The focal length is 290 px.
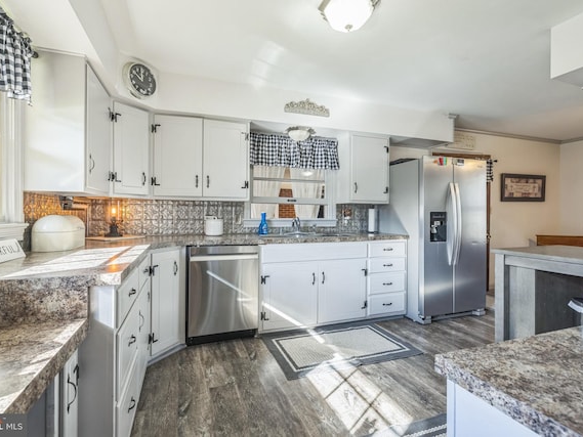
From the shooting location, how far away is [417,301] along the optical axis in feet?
10.7

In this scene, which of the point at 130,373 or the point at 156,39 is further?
the point at 156,39

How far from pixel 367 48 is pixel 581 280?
7.04 ft

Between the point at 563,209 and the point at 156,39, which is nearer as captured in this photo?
the point at 156,39

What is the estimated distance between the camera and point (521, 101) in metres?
3.39

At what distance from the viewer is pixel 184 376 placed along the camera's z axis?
82.8 inches

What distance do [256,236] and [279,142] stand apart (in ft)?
3.93

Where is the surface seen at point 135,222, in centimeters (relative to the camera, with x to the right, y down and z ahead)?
(-157, 4, 291)

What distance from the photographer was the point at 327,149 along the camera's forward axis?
3.61 meters

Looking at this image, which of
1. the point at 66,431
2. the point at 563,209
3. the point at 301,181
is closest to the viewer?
the point at 66,431

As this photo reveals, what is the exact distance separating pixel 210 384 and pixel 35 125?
2014mm

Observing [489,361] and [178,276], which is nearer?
[489,361]

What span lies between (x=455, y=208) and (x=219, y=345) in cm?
280

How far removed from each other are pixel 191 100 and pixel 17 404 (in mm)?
2578

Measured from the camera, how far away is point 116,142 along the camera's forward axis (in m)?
2.36

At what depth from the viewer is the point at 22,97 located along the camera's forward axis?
1.47 meters

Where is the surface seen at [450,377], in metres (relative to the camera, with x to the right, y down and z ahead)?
(0.34, 0.34, 0.63)

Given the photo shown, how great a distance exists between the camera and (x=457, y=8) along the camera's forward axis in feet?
6.10

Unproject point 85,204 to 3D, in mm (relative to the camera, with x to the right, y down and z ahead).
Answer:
(-1899, -132, 2648)

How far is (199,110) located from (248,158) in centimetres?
64

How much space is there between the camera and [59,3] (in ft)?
4.34

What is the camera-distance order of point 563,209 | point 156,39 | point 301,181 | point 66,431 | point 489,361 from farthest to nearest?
point 563,209 → point 301,181 → point 156,39 → point 66,431 → point 489,361

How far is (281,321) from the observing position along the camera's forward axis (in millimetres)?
2836
